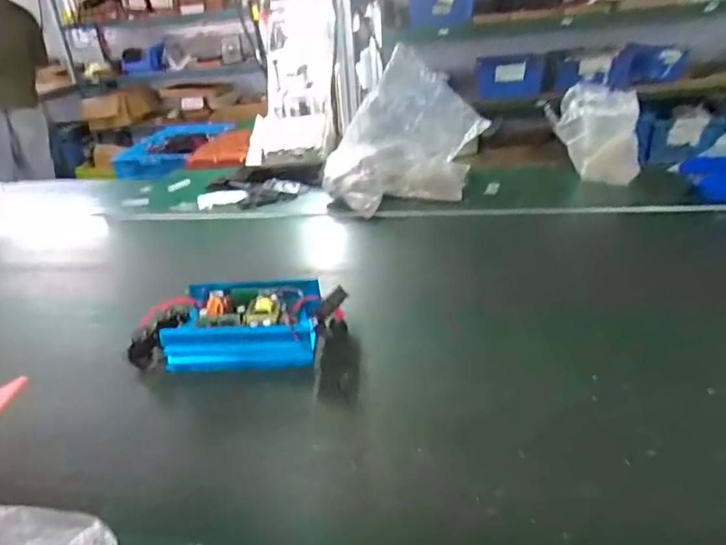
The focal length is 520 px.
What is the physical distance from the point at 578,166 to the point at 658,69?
147.6 cm

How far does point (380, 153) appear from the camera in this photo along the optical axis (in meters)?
1.176

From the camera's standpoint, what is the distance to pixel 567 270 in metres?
1.219

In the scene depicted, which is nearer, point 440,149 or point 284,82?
point 440,149

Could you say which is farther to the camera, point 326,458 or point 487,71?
point 487,71

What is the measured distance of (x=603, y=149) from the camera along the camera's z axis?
1.135 meters

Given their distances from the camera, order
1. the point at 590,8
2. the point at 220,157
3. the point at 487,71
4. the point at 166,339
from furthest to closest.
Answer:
the point at 487,71
the point at 590,8
the point at 220,157
the point at 166,339

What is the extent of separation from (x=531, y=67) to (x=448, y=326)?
1.578 m

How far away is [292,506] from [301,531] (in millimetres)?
38

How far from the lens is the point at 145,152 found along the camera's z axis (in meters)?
2.154

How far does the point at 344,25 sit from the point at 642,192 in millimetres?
725

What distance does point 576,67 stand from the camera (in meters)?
2.344

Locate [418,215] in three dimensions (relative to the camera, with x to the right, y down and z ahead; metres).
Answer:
(0.127, -0.131, 1.208)

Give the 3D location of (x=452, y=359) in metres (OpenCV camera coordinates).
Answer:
(0.219, 0.215, 1.297)

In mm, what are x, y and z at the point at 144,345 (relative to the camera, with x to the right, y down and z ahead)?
(-325, 108, 757)

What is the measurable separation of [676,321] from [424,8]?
1806 mm

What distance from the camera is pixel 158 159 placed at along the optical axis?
2096mm

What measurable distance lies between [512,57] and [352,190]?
1.651m

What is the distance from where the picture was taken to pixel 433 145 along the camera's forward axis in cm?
118.1

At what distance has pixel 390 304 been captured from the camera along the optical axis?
1.353 meters

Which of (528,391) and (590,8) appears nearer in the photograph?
(528,391)

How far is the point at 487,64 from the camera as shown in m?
2.402

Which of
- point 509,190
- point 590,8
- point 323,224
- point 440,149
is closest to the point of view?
point 440,149
